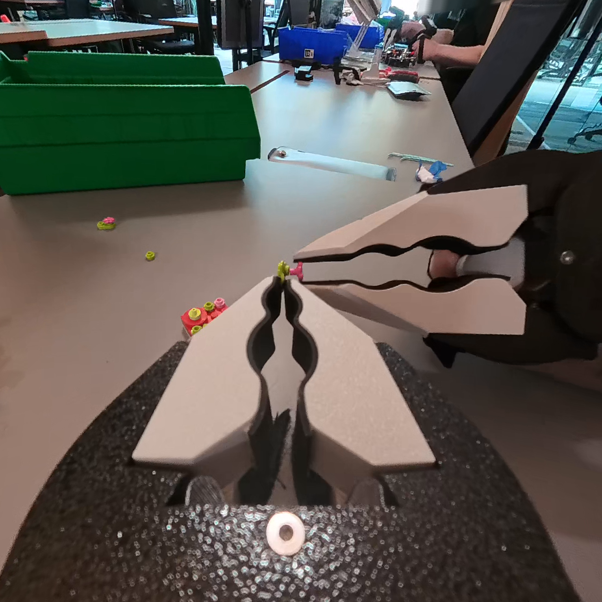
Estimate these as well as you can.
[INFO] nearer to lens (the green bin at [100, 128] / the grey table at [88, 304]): the grey table
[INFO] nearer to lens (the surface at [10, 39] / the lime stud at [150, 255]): the lime stud at [150, 255]
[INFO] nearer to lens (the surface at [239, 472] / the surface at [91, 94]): the surface at [239, 472]
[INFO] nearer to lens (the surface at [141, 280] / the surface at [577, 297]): the surface at [577, 297]
